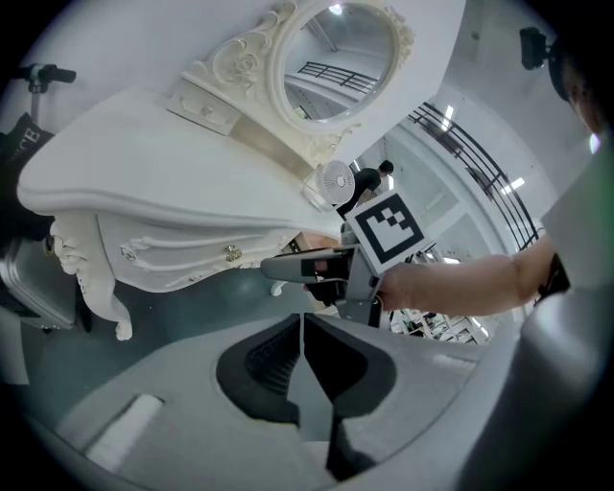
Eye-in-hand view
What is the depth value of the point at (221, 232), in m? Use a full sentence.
From the look of it, the point at (221, 232) is 0.194 m from the camera.
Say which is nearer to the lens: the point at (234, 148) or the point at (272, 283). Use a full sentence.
The point at (234, 148) and the point at (272, 283) differ in depth, and the closer of them is the point at (234, 148).
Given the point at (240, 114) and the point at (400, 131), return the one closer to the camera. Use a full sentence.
Of the point at (240, 114) and the point at (400, 131), the camera is closer to the point at (240, 114).
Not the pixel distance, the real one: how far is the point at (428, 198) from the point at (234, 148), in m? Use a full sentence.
The vector from the point at (428, 198) to the point at (234, 148) has a length of 4.037 m.
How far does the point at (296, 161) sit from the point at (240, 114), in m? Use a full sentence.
Measured point to point, the point at (240, 114) and the point at (296, 161) are 0.316 m apart.
